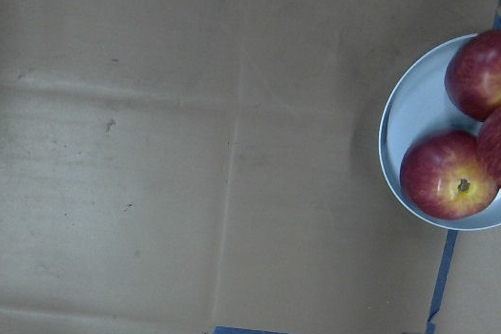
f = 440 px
width (the apple @ (446,181)) (m): 0.06
the apple @ (446,181) distance to camera (m): 0.37
